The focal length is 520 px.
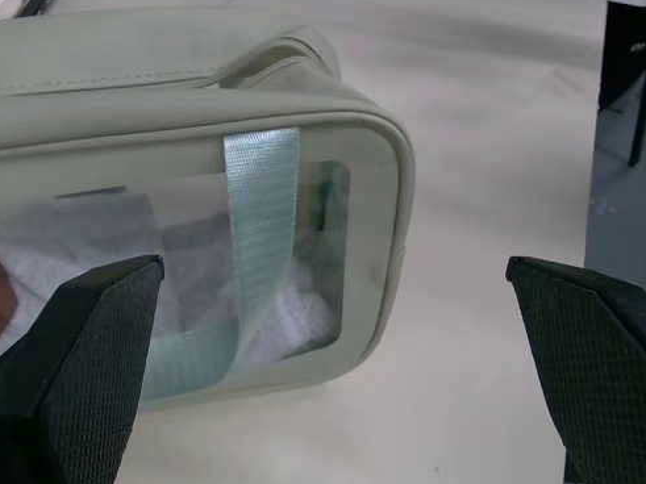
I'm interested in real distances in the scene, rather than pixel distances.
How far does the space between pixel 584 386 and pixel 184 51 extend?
0.17 meters

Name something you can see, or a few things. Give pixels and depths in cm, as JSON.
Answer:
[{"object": "green strap", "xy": [261, 229], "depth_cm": 17.3}]

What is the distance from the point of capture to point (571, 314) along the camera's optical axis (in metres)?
0.08

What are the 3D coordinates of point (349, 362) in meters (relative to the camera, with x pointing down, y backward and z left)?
(0.059, -0.254, -0.013)

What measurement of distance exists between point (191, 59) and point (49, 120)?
63 millimetres

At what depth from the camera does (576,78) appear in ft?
1.65

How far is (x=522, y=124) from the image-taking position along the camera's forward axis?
43.8 centimetres

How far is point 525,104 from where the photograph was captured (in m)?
0.46

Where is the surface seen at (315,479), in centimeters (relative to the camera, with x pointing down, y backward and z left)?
(10.4, -22.4, 0.4)

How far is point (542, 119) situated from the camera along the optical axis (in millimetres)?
447

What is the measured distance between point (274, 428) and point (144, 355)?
0.16 m

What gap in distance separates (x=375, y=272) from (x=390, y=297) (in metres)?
0.02

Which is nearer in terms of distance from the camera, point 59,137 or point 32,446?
point 32,446

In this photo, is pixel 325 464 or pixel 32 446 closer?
pixel 32 446

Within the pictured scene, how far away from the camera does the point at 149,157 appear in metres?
0.15

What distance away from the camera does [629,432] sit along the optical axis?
70 mm

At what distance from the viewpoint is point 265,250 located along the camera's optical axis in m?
0.18
